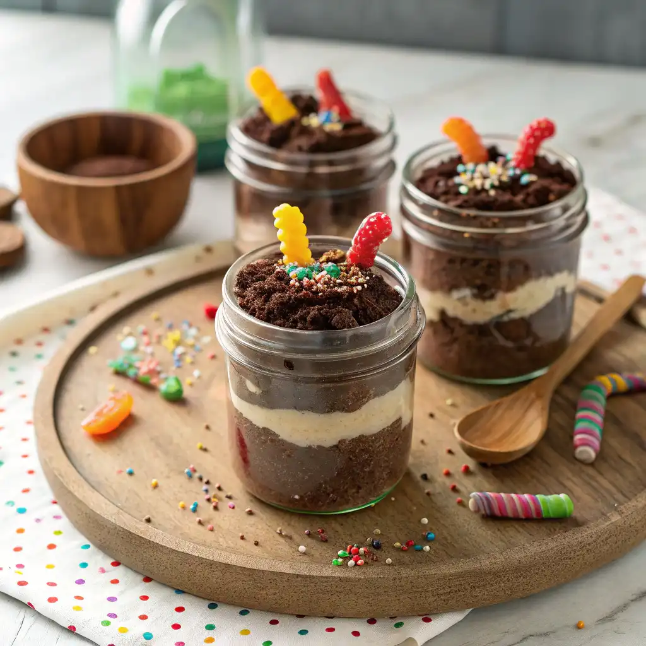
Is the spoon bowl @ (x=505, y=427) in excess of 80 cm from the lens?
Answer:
no
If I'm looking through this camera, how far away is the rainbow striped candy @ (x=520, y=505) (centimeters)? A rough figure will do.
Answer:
57 cm
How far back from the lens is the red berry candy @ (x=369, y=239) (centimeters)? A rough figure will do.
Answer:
56 cm
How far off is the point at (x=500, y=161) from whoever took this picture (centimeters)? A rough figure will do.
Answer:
65 cm
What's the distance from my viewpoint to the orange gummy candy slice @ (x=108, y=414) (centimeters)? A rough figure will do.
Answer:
62 cm
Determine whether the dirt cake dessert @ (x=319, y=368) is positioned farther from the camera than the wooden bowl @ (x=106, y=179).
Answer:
no
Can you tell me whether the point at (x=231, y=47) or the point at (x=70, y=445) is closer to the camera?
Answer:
the point at (x=70, y=445)
